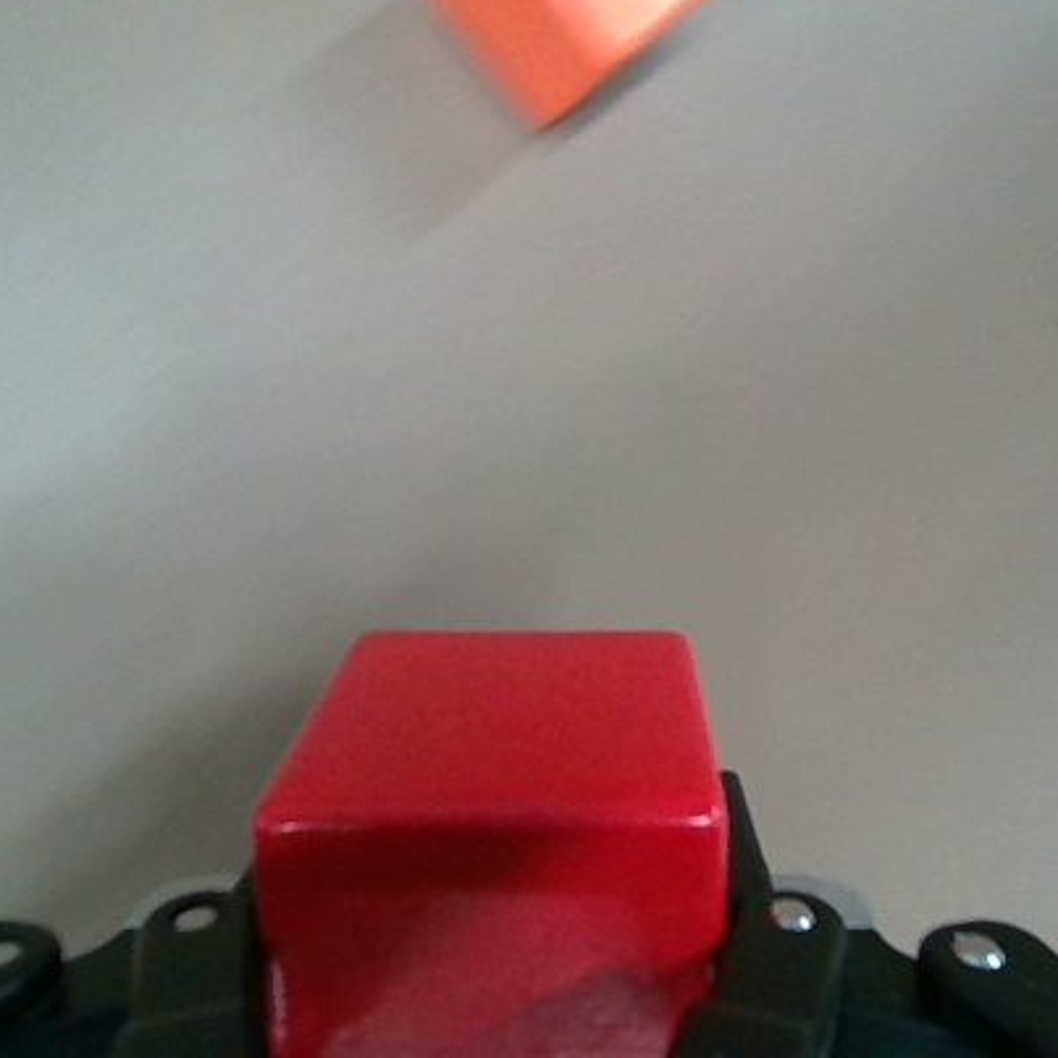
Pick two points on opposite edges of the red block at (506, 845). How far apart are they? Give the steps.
Real span ≈ 5.0 cm
Edges: (255, 845), (725, 845)
Span in the image = 725 − 255 = 470 px
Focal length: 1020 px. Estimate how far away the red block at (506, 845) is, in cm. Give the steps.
Depth = focal length × real span ÷ span in the image = 1020 × 5.0 ÷ 470 = 10.9 cm
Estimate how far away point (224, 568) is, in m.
0.242
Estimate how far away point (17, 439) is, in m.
0.225
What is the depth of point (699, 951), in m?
0.110
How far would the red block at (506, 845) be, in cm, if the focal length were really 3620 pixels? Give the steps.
Depth = focal length × real span ÷ span in the image = 3620 × 5.0 ÷ 470 = 38.5 cm
